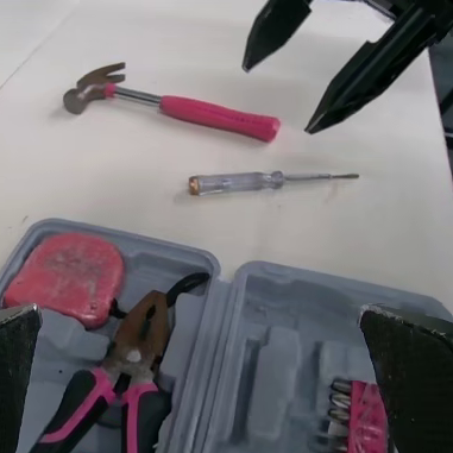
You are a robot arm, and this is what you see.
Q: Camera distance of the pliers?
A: 0.232 metres
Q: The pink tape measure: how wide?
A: 0.059 metres
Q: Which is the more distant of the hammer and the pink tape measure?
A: the hammer
